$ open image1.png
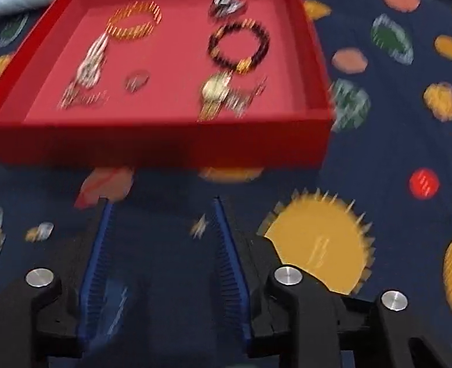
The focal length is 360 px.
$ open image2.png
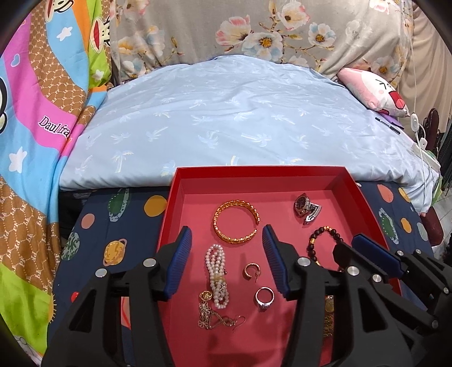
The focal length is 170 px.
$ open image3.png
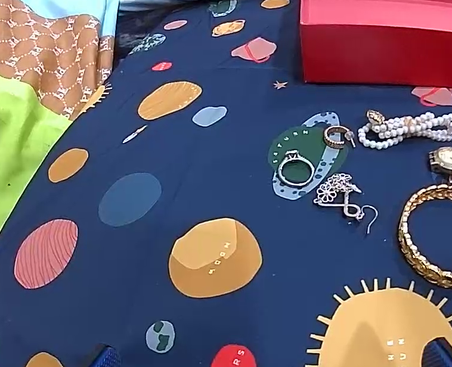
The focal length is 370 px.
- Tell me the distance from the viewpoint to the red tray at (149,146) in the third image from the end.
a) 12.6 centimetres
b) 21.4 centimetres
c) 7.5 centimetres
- b) 21.4 centimetres
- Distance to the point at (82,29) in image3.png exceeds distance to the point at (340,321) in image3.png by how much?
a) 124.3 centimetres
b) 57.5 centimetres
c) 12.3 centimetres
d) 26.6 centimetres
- d) 26.6 centimetres
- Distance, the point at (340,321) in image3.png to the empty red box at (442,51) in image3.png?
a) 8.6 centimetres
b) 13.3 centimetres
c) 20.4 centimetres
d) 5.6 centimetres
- c) 20.4 centimetres
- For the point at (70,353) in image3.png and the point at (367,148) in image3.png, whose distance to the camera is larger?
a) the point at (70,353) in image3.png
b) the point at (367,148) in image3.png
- b) the point at (367,148) in image3.png
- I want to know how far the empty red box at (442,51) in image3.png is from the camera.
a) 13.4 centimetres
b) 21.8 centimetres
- b) 21.8 centimetres
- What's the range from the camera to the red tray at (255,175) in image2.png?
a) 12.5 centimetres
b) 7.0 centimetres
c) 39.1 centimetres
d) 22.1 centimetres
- d) 22.1 centimetres
